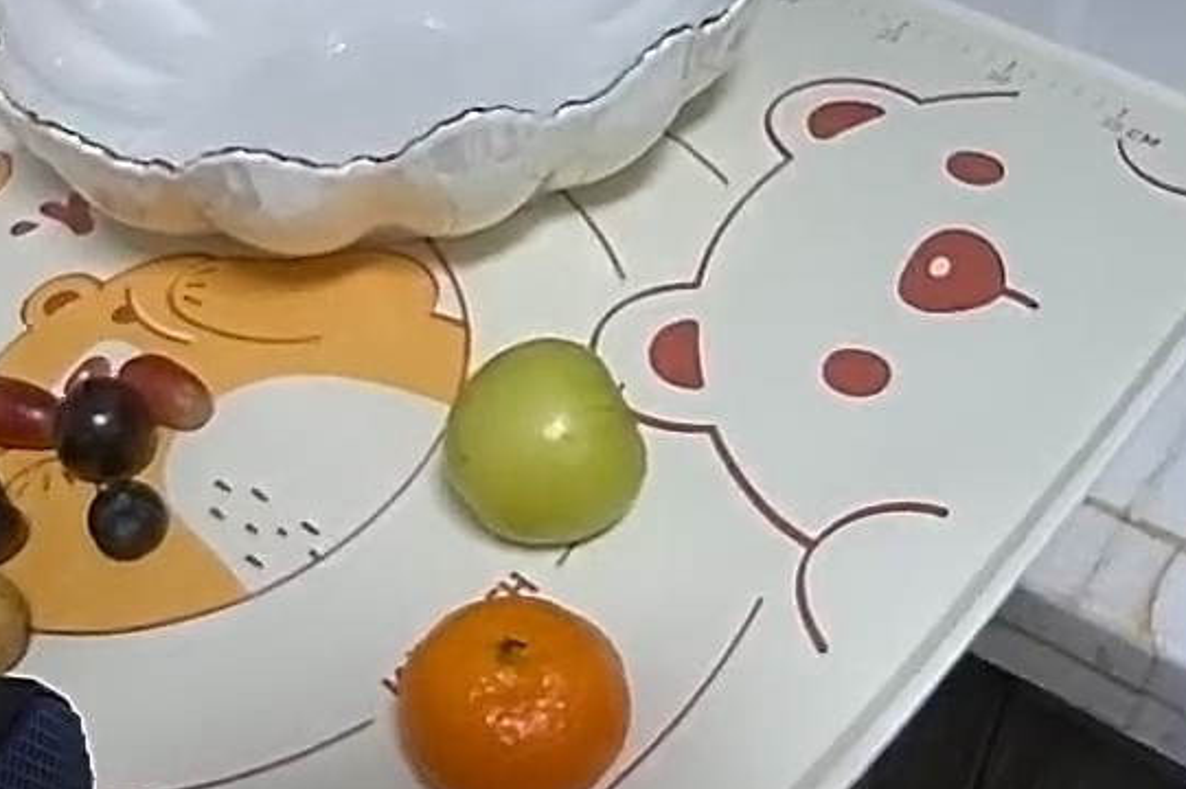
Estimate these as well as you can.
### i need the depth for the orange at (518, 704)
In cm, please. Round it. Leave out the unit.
26

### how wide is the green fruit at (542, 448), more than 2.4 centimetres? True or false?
true

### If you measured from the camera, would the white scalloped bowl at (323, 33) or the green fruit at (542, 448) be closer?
green fruit

